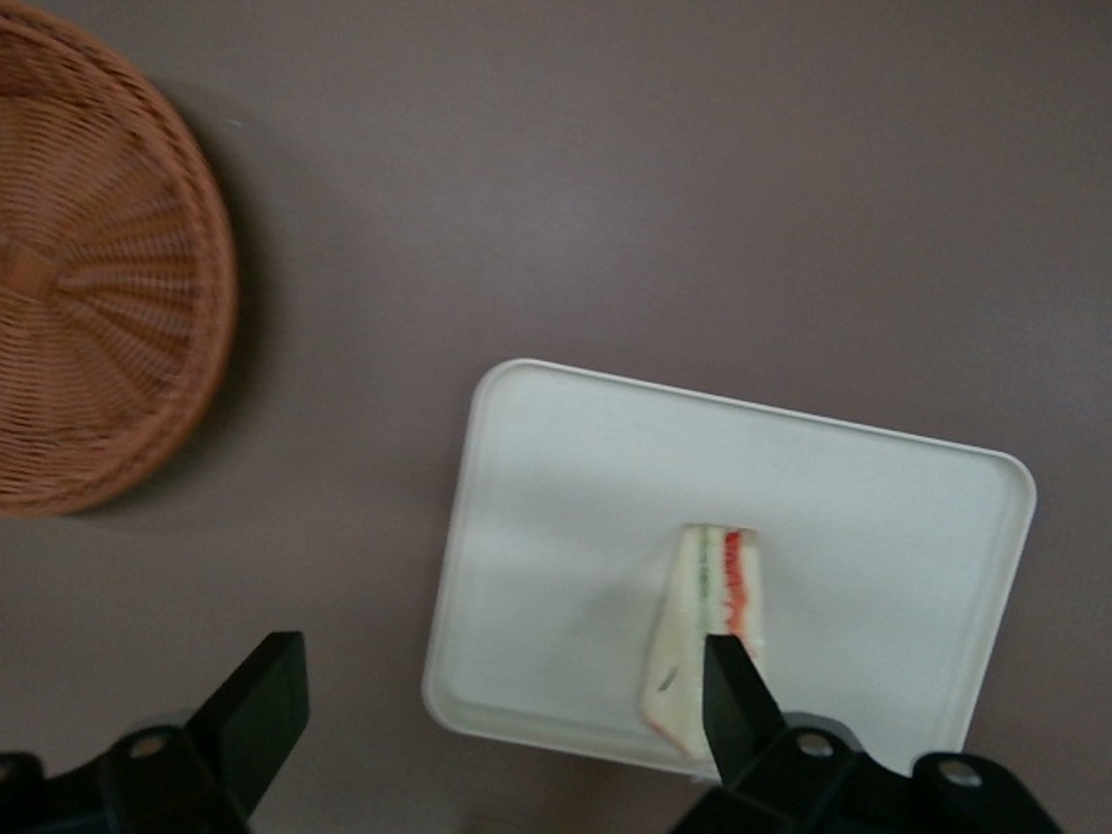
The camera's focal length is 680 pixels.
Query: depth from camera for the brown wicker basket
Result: I'd say 0.425 m.
